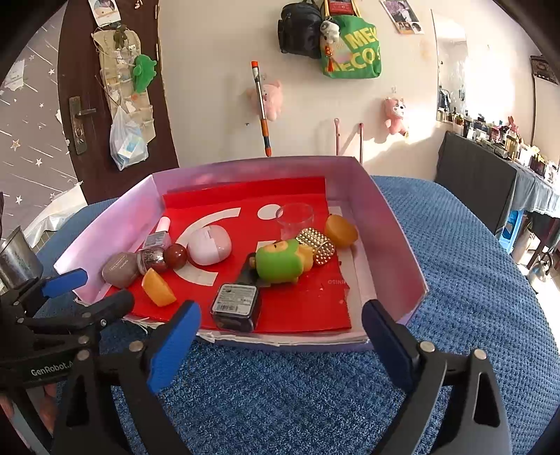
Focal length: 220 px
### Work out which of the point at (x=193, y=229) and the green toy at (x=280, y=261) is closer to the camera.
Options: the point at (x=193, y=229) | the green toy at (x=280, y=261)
the green toy at (x=280, y=261)

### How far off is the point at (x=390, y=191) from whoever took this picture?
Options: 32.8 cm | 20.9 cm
32.8 cm

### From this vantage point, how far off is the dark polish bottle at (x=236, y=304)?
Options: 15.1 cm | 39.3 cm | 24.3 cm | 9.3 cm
15.1 cm

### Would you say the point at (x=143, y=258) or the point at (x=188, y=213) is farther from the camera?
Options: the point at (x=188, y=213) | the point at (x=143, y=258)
the point at (x=188, y=213)

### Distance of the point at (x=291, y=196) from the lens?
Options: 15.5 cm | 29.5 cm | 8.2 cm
29.5 cm

